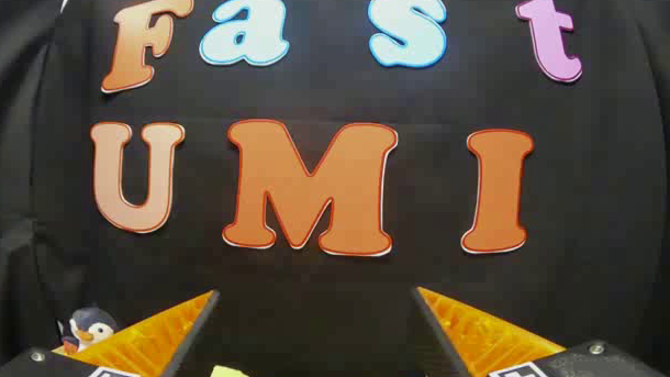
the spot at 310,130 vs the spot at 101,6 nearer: spot at 310,130
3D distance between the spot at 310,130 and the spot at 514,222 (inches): 21
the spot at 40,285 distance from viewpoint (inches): 33
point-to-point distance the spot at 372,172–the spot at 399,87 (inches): 9
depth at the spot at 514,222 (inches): 29
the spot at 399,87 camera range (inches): 31
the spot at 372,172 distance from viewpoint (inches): 30
